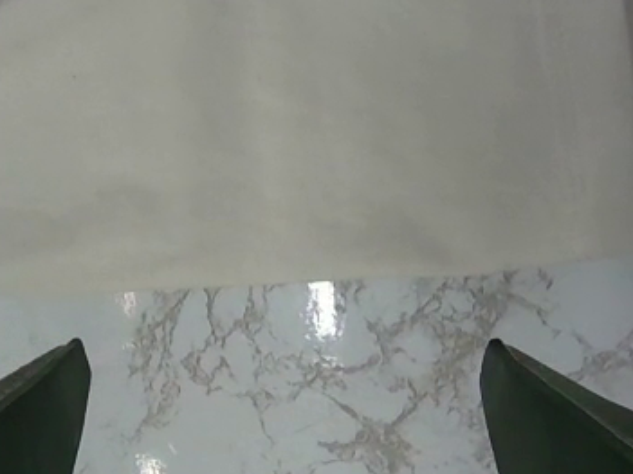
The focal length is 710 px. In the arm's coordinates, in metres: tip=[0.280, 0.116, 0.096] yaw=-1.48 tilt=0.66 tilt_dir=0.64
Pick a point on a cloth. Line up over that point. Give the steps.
Cloth: at (60, 60)
Going straight down, the gripper lands at: (385, 252)
Error right in the picture ≈ -0.117 m
Error up in the picture ≈ 0.059 m
Picture right, in the arm's axes = (cos(yaw), sin(yaw)) = (cos(-1.48), sin(-1.48)) = (0.091, -0.996)
Picture up, in the arm's axes = (-sin(yaw), cos(yaw)) = (0.996, 0.091)
Move = error right × picture right + error up × picture up = -0.117 × (0.091, -0.996) + 0.059 × (0.996, 0.091) = (0.048, 0.122) m
Target = tip + move = (0.280, 0.116) + (0.048, 0.122) = (0.328, 0.238) m
Distance to move = √(0.048² + 0.122²) = 0.131 m
Lined up to begin with (within 0.02 m)? 0.131 ≥ 0.02, so no
